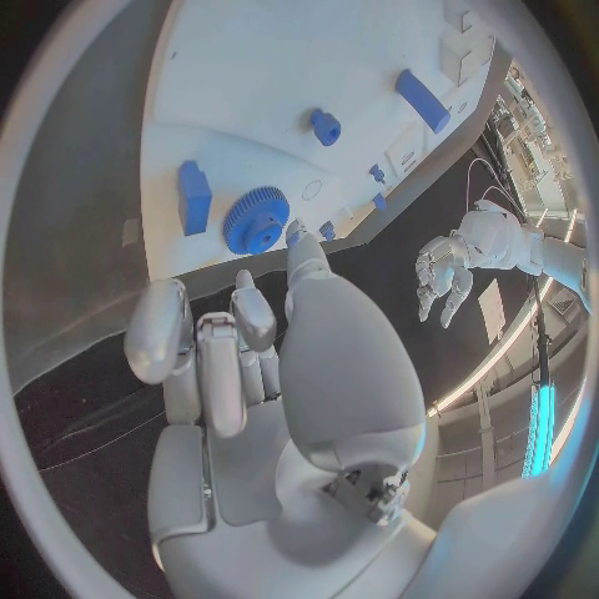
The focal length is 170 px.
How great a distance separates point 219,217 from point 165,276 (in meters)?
0.065

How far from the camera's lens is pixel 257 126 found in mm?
71

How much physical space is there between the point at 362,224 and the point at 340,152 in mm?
288

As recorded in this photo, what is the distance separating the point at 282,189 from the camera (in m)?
0.129

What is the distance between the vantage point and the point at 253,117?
65 mm

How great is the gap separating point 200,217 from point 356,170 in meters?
0.171

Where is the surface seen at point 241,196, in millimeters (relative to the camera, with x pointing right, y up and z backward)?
(-38, 59, -110)

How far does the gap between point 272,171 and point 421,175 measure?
425 millimetres

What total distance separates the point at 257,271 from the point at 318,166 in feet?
0.525

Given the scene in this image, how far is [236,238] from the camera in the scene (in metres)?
0.122

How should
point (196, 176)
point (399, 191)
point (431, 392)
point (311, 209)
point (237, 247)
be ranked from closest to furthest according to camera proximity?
1. point (196, 176)
2. point (237, 247)
3. point (311, 209)
4. point (399, 191)
5. point (431, 392)

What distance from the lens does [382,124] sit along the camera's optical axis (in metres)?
0.110

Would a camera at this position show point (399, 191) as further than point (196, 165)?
Yes

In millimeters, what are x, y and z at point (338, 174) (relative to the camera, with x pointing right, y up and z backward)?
(46, 103, -152)

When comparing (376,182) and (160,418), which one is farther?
(160,418)

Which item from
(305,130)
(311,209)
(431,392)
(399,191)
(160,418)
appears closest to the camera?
(305,130)

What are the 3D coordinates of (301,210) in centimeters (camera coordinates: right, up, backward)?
(0.8, 7.8, -17.6)

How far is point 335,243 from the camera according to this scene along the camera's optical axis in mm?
386

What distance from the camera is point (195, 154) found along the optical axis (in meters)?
0.063

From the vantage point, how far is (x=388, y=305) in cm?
87.5

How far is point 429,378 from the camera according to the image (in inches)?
31.65

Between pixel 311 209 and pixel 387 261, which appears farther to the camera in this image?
pixel 387 261

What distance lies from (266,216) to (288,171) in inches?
1.32
